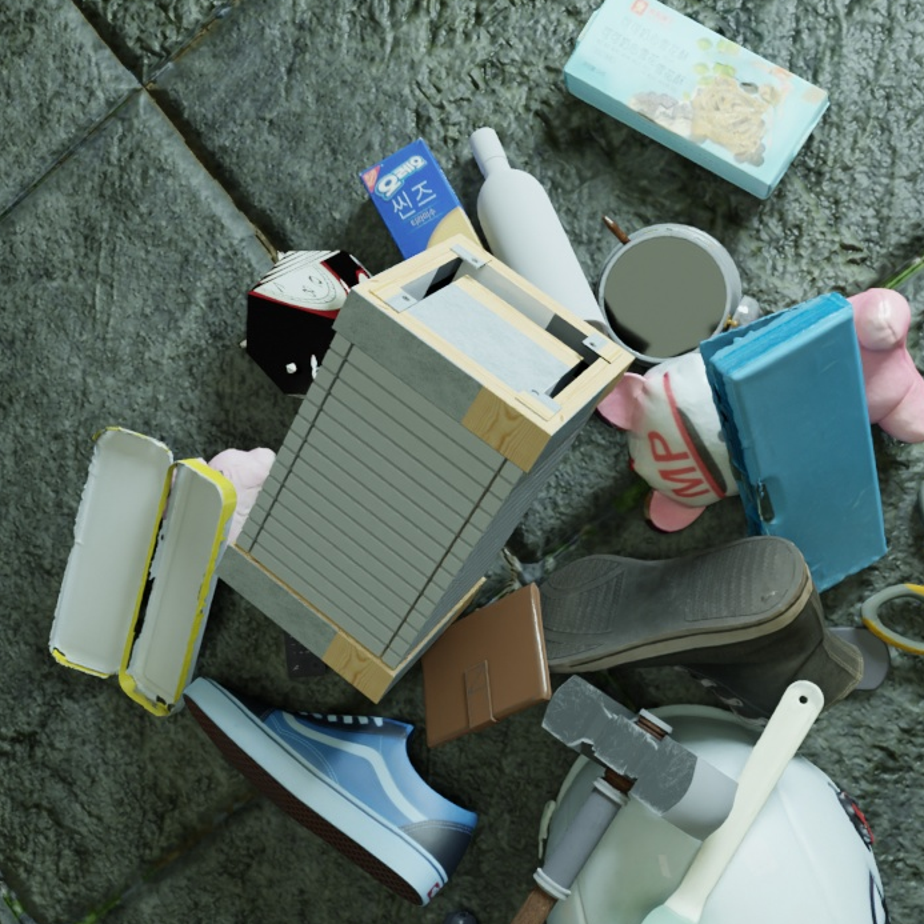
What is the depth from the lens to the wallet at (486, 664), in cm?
87.0
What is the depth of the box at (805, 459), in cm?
78.7
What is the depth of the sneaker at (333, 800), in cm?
91.8
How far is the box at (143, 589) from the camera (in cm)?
93.2
